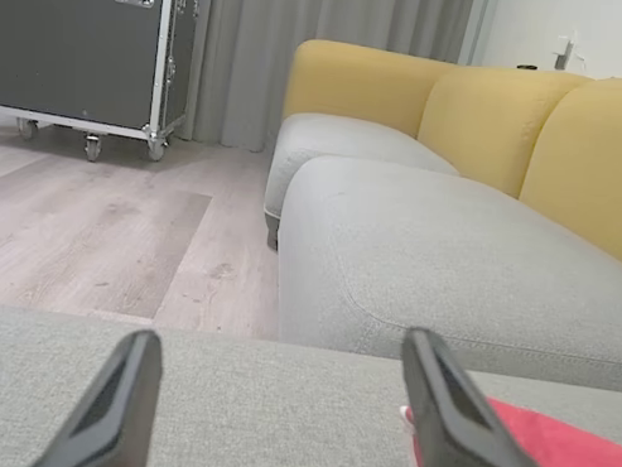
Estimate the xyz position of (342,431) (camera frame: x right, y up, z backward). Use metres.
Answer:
(0.018, -0.111, -0.338)

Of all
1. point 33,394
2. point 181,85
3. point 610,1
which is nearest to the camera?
point 33,394

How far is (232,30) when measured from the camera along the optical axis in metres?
3.591

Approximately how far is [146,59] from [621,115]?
5.916 ft

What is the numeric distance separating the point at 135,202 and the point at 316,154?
732 mm

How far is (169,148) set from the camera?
3.215 metres

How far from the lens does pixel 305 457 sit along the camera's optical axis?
30.6cm

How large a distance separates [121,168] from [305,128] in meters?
0.865

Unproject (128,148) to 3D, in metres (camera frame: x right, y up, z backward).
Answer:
(-0.885, 0.408, -2.990)

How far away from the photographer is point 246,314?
1427 millimetres

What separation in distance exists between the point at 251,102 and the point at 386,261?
3040mm

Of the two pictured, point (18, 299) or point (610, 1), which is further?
point (610, 1)

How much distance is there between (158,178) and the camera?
254.9 cm

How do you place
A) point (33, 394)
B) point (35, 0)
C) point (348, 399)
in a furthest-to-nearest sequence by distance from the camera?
point (35, 0) → point (348, 399) → point (33, 394)

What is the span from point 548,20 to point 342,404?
2.560m

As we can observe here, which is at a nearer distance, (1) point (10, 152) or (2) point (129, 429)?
(2) point (129, 429)

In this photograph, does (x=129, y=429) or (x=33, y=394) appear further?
(x=33, y=394)

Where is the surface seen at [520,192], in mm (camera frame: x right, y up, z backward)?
(582, 111, -1777)

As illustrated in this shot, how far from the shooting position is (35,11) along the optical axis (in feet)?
7.989

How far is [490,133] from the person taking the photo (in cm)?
198.0

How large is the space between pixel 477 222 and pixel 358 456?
0.790 m

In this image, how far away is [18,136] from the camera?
278.6cm

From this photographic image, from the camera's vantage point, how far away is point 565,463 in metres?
0.278
